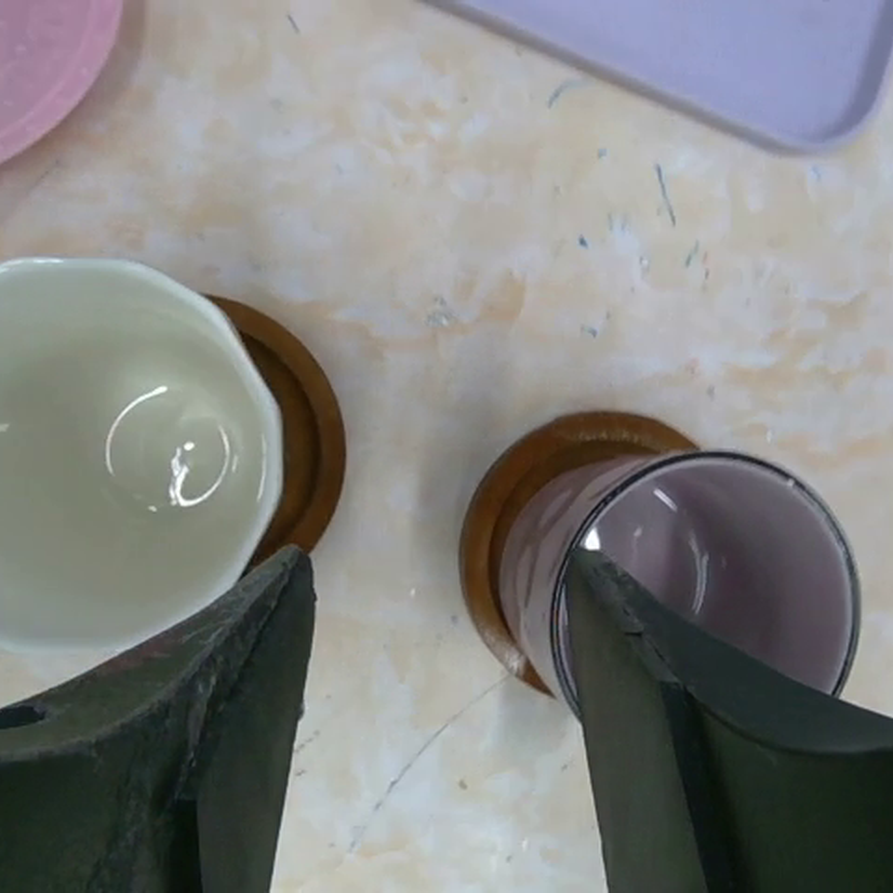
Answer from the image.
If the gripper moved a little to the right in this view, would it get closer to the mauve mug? Yes
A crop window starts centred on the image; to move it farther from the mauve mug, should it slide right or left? Left
